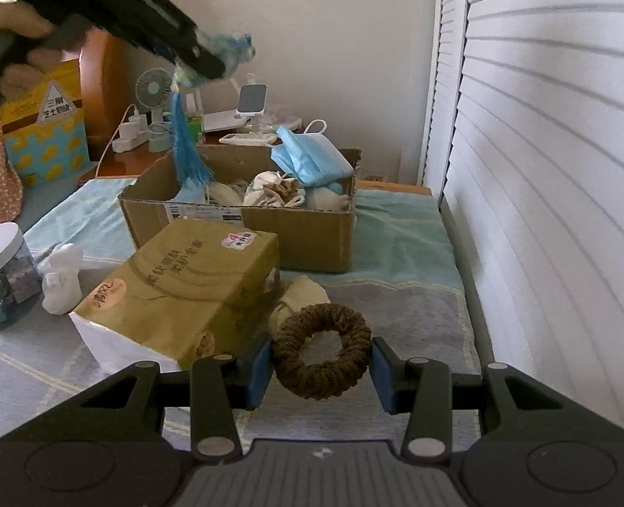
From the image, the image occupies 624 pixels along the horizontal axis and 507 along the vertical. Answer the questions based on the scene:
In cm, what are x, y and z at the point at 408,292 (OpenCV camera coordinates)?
(7.9, 3.2, 28.7)

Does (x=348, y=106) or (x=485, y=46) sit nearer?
(x=485, y=46)

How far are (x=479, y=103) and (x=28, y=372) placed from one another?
499 millimetres

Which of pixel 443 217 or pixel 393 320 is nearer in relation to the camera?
pixel 393 320

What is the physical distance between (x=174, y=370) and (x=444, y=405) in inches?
5.96

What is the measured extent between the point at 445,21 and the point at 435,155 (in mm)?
321

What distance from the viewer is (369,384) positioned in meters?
0.22

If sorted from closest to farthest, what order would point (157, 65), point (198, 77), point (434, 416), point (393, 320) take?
point (434, 416) < point (198, 77) < point (393, 320) < point (157, 65)

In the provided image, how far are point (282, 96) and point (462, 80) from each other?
2.120ft

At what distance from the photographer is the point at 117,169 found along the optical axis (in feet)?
2.39

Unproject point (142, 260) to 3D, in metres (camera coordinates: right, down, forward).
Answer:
(-0.121, 0.004, 0.235)

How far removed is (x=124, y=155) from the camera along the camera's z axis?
31.93 inches

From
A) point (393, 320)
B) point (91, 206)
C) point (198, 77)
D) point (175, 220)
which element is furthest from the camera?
point (91, 206)

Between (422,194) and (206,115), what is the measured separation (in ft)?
2.36

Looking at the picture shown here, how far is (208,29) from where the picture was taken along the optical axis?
84.3cm

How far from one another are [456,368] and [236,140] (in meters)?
0.69

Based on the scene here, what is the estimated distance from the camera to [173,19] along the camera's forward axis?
17.1cm

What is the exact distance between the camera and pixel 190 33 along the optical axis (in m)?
0.19

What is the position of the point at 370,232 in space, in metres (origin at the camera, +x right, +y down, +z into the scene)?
(0.061, -0.022, 0.366)

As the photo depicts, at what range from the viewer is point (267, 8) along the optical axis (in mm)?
797

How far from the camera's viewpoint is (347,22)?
793mm

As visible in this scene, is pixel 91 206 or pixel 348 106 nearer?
pixel 91 206

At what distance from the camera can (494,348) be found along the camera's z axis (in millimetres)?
246
